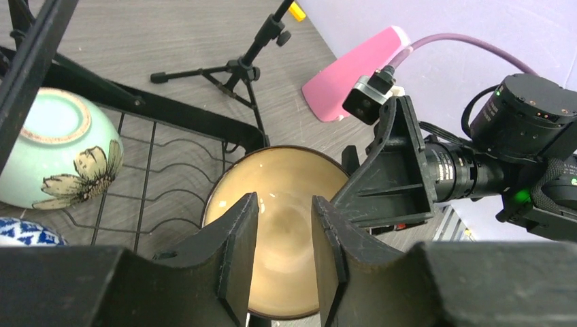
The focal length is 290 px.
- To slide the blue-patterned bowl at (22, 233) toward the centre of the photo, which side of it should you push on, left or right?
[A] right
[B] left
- B
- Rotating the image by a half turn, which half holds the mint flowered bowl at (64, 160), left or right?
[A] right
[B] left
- A
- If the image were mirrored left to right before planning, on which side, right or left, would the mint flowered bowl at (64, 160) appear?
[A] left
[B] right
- B
